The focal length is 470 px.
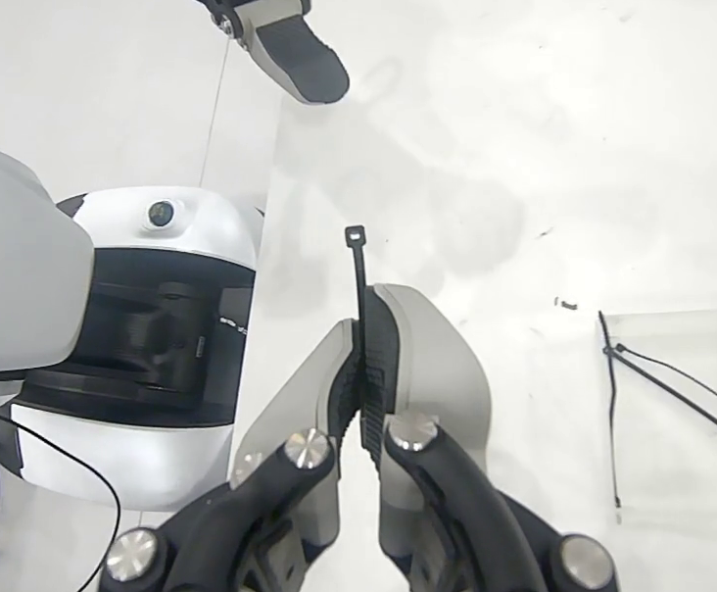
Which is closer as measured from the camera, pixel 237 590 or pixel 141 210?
pixel 237 590

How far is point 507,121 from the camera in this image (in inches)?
11.55

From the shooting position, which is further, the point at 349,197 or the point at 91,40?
the point at 91,40

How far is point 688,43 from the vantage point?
10.44 inches

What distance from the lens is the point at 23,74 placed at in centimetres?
161.6

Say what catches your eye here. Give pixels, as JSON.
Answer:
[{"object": "thin black zip tie", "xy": [357, 246]}]

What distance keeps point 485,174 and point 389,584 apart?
241 mm

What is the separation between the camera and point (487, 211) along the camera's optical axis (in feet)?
0.929

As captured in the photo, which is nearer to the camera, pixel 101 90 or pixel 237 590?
pixel 237 590

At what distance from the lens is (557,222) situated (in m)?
0.266

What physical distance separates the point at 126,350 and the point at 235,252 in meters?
0.274

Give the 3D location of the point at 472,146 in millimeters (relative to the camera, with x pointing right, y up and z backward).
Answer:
(72, 92, -297)

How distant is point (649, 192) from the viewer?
0.253m

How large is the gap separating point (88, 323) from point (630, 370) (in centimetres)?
81.0

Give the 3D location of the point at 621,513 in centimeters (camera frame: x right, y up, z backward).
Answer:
(12.6, -10.3, -21.9)

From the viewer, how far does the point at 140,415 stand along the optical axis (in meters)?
0.748

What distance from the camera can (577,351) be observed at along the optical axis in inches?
9.68

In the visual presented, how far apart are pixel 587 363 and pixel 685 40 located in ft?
0.623
